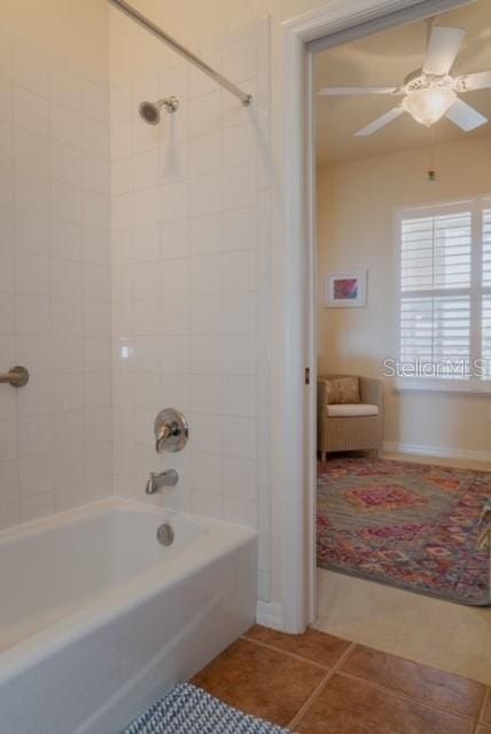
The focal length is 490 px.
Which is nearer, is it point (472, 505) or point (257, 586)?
point (257, 586)

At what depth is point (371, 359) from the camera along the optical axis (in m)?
4.95

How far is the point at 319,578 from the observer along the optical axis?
7.42 feet

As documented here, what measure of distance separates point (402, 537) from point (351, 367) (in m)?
2.54

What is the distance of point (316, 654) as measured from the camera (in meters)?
1.70

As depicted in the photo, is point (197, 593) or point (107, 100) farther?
point (107, 100)

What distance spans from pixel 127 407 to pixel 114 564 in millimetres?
678

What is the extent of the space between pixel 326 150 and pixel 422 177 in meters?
0.94

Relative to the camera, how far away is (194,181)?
2.01 m

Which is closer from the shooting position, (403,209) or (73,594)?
(73,594)

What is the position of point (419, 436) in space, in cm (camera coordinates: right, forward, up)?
(167, 474, -67)

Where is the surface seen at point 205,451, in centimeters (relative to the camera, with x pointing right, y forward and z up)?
(-16, 202, -35)

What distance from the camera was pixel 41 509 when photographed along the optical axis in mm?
2014

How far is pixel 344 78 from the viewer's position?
339 centimetres

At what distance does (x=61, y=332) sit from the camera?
6.84ft

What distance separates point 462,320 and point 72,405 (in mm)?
3624

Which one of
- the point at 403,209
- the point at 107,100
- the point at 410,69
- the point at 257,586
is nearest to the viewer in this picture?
the point at 257,586

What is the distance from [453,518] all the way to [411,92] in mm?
2532

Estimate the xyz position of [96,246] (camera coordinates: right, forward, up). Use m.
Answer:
(-0.67, 2.22, 0.54)

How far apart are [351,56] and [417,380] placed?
278 cm

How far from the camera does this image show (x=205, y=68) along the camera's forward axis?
5.62 feet

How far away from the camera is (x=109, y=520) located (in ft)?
7.08

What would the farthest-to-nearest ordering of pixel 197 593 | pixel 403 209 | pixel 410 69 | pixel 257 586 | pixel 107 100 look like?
pixel 403 209 > pixel 410 69 > pixel 107 100 > pixel 257 586 > pixel 197 593
